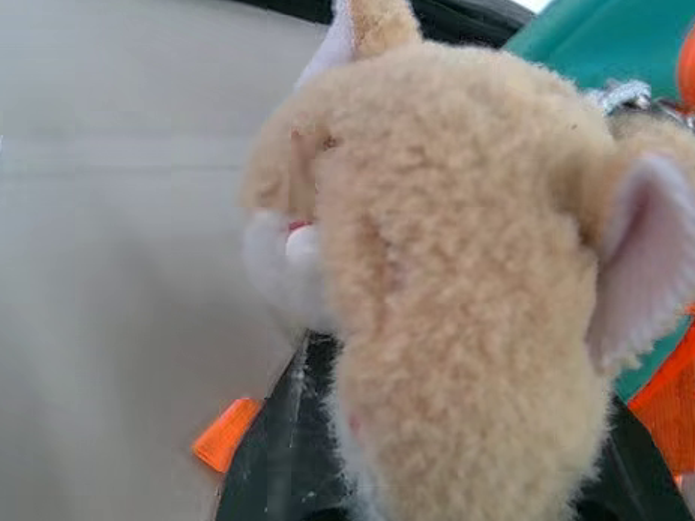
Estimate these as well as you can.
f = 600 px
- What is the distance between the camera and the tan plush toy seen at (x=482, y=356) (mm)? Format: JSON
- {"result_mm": 54}
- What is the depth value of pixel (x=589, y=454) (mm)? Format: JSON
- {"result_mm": 57}
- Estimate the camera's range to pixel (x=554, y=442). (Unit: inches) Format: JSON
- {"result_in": 2.2}
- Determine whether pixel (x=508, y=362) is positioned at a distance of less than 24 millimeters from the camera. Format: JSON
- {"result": false}
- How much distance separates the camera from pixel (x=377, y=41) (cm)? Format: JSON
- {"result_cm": 8.4}
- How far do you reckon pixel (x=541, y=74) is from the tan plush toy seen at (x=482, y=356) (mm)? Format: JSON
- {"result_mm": 32}
